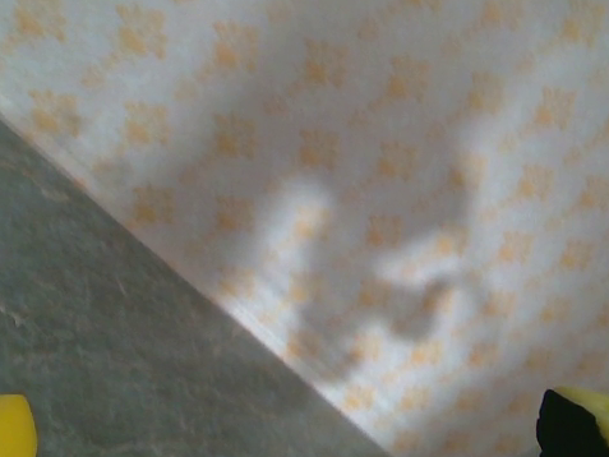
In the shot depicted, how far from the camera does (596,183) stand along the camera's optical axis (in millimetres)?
658

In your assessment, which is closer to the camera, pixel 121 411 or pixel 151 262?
pixel 121 411

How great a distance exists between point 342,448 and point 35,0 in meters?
0.64

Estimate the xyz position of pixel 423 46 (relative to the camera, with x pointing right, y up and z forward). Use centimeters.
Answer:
(12.7, 19.5, 54.2)

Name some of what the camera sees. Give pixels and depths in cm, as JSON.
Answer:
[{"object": "wallpapered back wall", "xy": [391, 114], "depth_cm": 57.2}]

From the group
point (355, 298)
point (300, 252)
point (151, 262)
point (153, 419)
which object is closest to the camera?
point (153, 419)

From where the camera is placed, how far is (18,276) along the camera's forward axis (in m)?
0.37

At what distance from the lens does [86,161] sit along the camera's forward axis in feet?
1.75

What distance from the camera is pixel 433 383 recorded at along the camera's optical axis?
78.3 cm

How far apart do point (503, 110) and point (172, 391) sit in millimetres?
473

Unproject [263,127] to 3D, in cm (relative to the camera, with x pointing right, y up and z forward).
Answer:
(-4.5, 11.2, 55.3)

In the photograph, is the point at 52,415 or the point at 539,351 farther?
the point at 539,351

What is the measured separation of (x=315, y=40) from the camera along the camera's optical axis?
520mm

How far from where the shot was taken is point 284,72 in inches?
20.86

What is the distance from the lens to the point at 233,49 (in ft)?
1.67

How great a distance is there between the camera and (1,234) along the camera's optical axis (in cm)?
38.5

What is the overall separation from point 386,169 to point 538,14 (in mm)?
228

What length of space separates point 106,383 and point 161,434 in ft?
0.20
